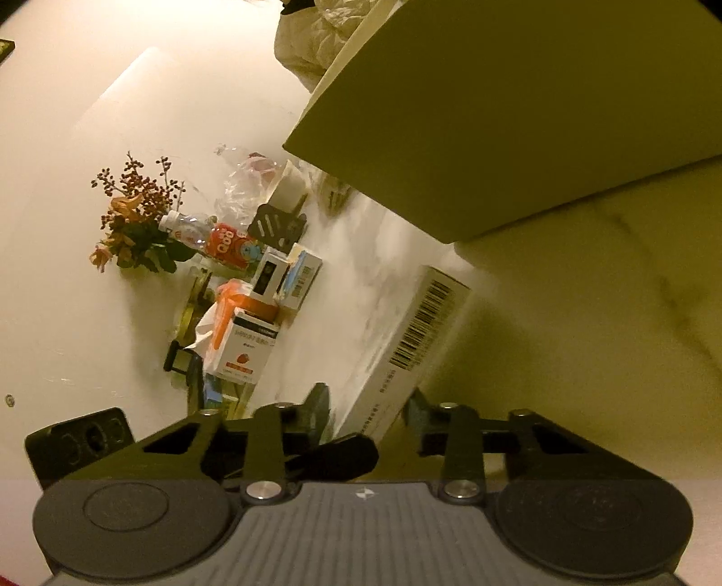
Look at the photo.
Which is farther away in this picture, point column 585, row 229 or point column 332, row 31?
point column 332, row 31

How far is point column 577, row 343 located from point column 585, row 229? In m, please.
0.059

Looking at this photo, what's the depth of point column 377, row 377? In m, please.
0.116

Give me the range from the camera to point column 577, row 343. In m, please.
0.129

